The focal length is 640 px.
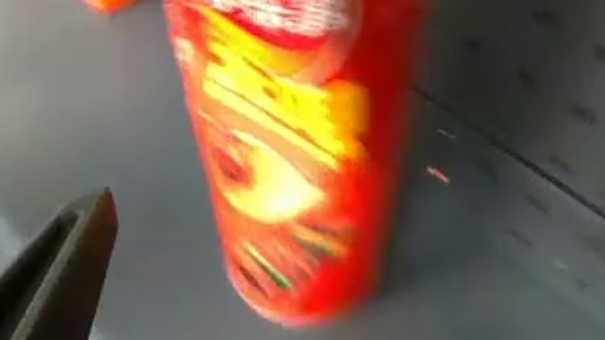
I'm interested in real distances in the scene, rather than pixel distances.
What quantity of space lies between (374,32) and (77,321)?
0.106 meters

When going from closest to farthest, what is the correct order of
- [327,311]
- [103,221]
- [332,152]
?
[103,221], [332,152], [327,311]

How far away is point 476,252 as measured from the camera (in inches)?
12.50

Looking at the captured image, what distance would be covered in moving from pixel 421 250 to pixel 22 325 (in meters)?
0.254

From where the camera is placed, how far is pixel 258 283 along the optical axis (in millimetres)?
272

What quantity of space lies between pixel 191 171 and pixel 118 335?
0.326 feet

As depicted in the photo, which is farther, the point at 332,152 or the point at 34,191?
the point at 34,191

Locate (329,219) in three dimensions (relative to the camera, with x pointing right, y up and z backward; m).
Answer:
(0.009, -0.018, -0.226)

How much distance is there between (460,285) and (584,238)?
6.2cm

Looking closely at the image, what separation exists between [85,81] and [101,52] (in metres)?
0.027

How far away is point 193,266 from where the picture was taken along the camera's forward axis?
0.319 metres

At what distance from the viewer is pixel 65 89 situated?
396mm

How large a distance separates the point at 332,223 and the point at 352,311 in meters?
0.089

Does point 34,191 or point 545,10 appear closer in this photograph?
point 545,10

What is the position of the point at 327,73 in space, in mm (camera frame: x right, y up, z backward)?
(7, 25, -175)

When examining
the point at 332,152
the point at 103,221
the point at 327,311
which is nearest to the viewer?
the point at 103,221

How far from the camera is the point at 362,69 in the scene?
17.8 cm

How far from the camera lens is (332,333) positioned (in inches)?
11.63

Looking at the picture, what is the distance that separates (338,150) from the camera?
0.199m

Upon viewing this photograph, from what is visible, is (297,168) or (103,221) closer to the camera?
(103,221)

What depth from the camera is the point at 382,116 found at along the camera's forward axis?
19.7 cm

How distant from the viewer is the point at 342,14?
0.530 feet

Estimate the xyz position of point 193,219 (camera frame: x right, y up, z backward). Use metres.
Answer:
(-0.057, -0.026, -0.336)
